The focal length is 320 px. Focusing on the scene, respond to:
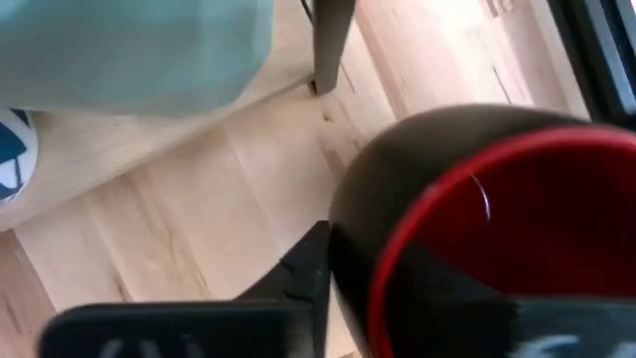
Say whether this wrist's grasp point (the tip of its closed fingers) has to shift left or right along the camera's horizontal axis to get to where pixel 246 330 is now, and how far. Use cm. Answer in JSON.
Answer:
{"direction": "left", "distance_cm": 1.9}

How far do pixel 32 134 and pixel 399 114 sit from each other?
16.6 centimetres

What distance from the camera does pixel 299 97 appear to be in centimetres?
17.5

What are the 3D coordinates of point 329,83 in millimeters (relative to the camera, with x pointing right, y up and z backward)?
(3, 46, -151)

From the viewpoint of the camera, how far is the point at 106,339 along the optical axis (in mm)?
36

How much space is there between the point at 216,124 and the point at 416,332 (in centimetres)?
10.9

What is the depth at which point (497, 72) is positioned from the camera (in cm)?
17.2

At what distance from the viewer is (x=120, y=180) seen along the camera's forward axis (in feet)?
0.588

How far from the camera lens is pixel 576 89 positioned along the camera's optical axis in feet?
0.564

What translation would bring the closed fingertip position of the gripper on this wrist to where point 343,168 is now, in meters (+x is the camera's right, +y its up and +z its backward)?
(0.001, 0.025, -0.068)

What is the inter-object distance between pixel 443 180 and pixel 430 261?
0.022 m

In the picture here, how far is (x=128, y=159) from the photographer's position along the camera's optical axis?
0.431ft

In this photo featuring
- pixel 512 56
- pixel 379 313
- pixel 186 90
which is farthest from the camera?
pixel 512 56

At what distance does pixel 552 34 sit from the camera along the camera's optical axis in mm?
170

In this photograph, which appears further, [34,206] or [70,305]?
[70,305]

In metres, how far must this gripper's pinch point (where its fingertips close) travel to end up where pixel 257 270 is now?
0.094

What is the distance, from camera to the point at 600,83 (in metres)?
0.157

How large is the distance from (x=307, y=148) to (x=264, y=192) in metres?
0.034

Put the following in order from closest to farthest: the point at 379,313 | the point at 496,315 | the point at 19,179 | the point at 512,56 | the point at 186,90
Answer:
the point at 496,315
the point at 379,313
the point at 186,90
the point at 19,179
the point at 512,56

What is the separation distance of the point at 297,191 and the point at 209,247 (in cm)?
6.0

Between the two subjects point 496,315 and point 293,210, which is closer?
point 496,315

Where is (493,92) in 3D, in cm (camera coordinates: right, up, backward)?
(9.2, 4.7, -17.3)

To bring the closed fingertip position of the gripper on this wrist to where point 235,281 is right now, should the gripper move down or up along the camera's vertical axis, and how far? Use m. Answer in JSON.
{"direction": "down", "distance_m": 0.039}

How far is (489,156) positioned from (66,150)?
0.154m

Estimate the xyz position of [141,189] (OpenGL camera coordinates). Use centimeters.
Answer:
(-10.2, -0.5, -18.0)

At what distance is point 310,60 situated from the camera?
0.127 meters

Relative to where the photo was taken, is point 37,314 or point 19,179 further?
point 37,314
